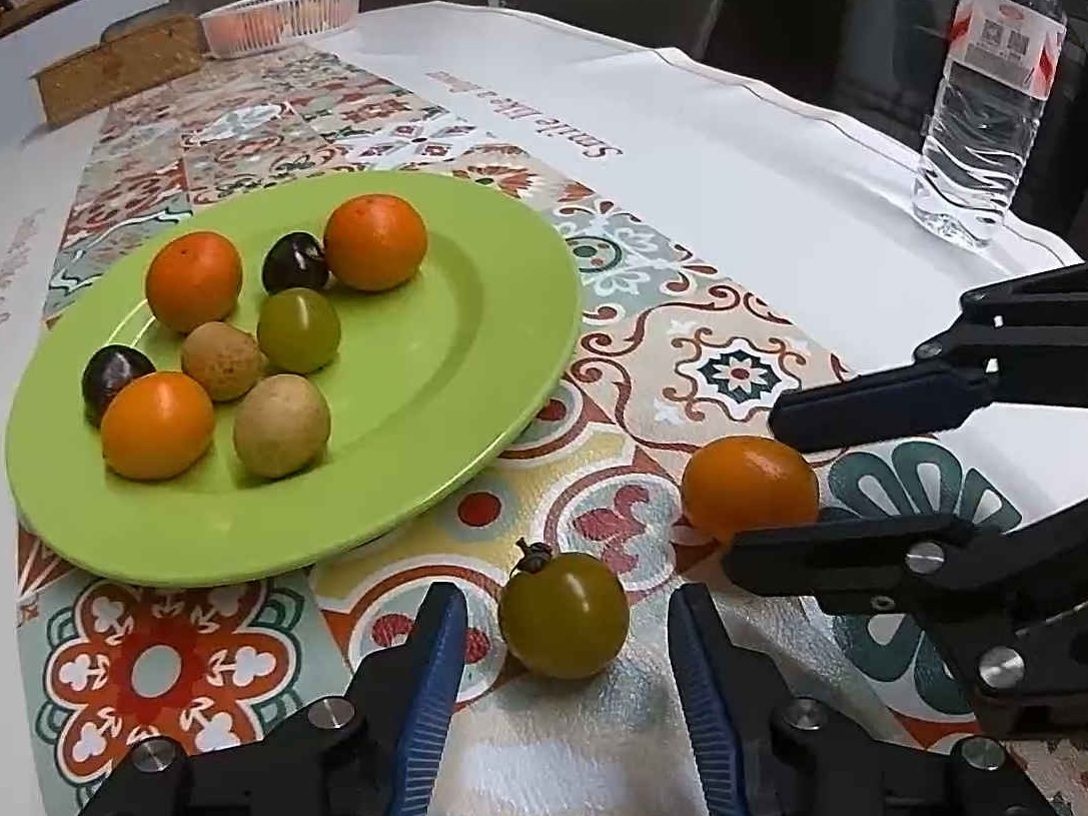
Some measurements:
(1) For my lab report, what is the width of the green tomato at <565, 609>? (Unit: millimetres) Answer in JSON.
Solution: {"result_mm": 27}
(2) Between the wicker box at <114, 57> and the green fruit at <298, 323>, which is further from where the shot was taken? Answer in JSON.
Solution: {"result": "wicker box"}
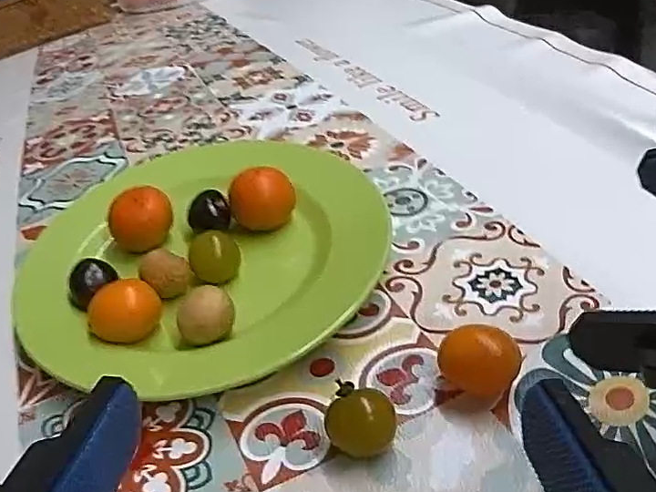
(3) For my lab report, what is the width of the green fruit at <359, 418>? (Unit: millimetres) Answer in JSON.
Solution: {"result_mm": 27}
(4) Between the wicker box at <75, 3> and the green plate, which is further from where the shot was taken? Answer in JSON.
Solution: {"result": "wicker box"}
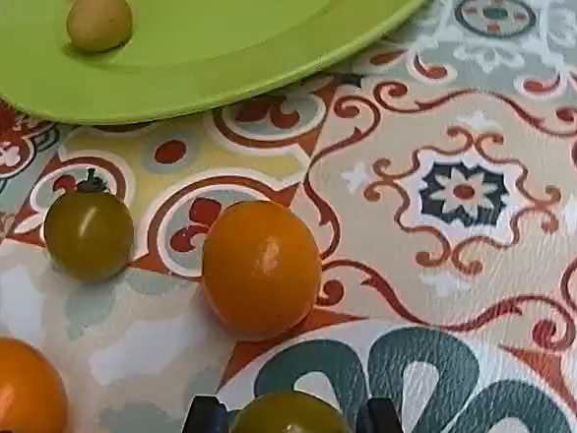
(5) For my lab report, what is the width of the orange at <258, 261>? (Unit: millimetres) Answer in JSON.
Solution: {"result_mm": 30}
(6) Between the green plate and the orange at <258, 261>, which is further from where the shot was taken? Answer in JSON.
Solution: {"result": "green plate"}
